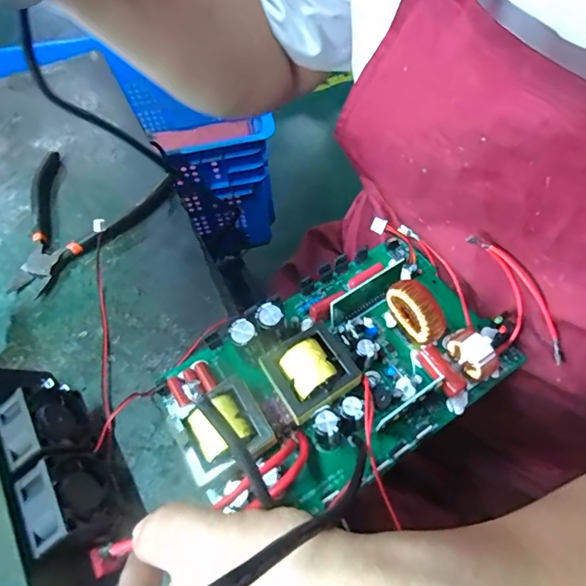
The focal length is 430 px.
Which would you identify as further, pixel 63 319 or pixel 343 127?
pixel 63 319

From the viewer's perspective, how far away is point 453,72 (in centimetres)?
19.0

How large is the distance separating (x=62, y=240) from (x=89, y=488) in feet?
0.700

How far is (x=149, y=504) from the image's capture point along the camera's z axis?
0.866 ft

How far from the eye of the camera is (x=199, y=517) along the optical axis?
0.182 metres

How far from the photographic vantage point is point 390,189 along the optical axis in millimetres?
278

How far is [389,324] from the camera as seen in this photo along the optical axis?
293 mm

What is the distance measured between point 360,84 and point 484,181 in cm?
9.9

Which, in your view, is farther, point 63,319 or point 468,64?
point 63,319

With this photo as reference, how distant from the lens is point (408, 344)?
0.943ft

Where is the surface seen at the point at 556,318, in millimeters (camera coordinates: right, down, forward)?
(154, 15, 242)

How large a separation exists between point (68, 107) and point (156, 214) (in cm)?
11.8

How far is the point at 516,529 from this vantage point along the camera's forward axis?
0.165 meters

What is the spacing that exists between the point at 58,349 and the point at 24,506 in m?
0.122

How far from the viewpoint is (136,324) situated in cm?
32.1

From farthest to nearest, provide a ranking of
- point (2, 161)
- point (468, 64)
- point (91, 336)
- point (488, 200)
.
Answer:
1. point (2, 161)
2. point (91, 336)
3. point (488, 200)
4. point (468, 64)

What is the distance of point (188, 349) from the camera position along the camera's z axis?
1.003 ft

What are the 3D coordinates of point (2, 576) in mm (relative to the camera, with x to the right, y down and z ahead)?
(-157, 153, 253)

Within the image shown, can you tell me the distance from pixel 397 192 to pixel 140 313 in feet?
0.672

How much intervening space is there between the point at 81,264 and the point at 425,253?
0.898 ft

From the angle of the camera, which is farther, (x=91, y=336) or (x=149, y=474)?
(x=91, y=336)

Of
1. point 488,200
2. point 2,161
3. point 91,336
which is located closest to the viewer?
point 488,200

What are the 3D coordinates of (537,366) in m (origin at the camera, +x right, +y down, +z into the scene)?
(0.159, 0.047, 0.271)
